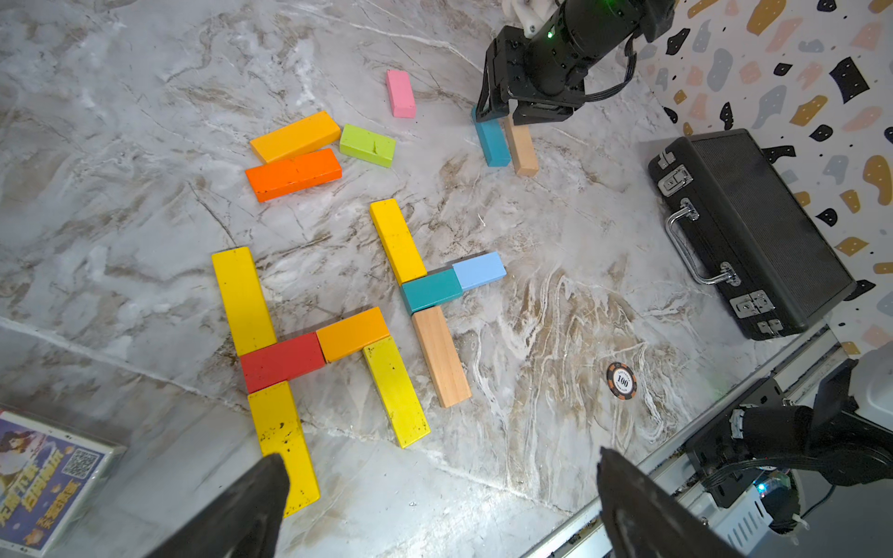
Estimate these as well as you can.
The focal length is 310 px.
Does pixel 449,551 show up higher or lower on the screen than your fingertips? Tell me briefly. In the photo, pixel 449,551 appears lower than the fingertips.
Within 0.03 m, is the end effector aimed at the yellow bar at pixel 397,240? no
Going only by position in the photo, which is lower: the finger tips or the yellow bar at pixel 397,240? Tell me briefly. The finger tips are lower in the photo.
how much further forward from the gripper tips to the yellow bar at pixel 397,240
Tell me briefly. Approx. 0.254 m.
